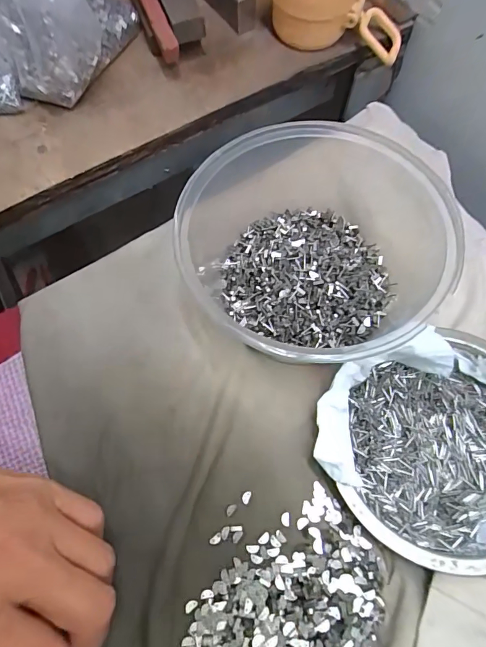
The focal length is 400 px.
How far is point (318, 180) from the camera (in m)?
0.197
